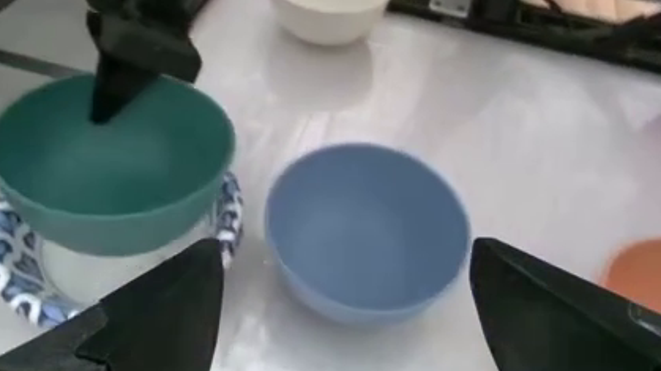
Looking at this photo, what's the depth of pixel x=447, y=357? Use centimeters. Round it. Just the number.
40
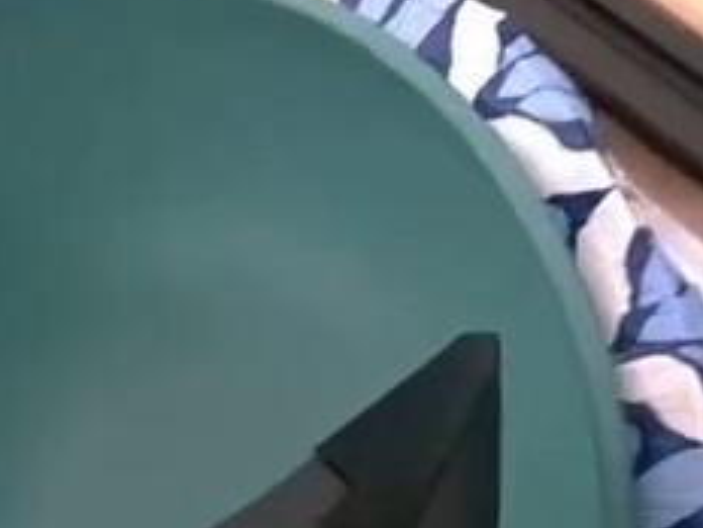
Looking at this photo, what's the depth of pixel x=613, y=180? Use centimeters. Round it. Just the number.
13
